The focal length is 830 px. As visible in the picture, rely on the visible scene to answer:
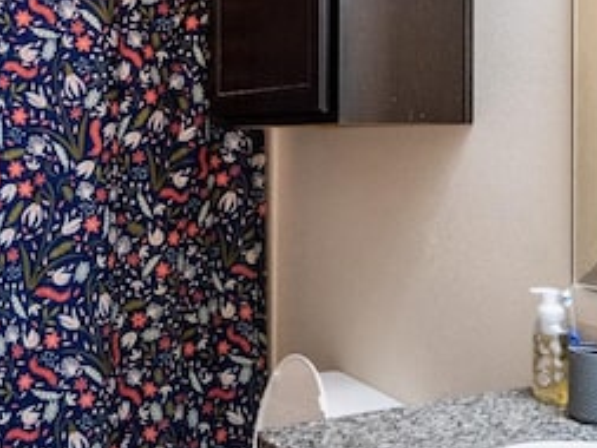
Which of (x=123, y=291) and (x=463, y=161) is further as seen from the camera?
(x=123, y=291)

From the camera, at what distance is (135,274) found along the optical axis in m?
2.19

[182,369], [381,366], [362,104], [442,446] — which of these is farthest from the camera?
[182,369]

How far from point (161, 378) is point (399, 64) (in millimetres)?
1188

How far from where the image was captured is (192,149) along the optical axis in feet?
7.26

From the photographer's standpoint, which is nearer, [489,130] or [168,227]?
[489,130]

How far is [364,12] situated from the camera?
4.64 feet

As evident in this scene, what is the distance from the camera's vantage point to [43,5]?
201cm

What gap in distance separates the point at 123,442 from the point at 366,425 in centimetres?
116

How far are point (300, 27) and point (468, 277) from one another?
1.88 ft

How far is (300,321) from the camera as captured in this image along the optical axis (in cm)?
224

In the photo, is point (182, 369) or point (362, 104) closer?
point (362, 104)

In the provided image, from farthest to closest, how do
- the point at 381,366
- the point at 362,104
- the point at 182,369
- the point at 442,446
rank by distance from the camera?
the point at 182,369
the point at 381,366
the point at 362,104
the point at 442,446

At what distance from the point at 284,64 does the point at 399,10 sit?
257 mm

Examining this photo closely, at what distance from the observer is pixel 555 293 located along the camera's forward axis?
1.33 meters

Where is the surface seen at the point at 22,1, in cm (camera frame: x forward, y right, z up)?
(199, -68, 55)

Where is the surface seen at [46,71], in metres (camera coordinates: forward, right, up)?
(2.02, -0.63, 0.38)

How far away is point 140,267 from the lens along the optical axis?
219 centimetres

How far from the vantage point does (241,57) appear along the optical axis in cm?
179

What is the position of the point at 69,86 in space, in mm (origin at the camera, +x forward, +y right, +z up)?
(2046, -579, 350)

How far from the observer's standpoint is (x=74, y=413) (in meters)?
2.13

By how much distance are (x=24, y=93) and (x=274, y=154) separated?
2.32 feet

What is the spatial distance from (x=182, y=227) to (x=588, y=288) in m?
1.18
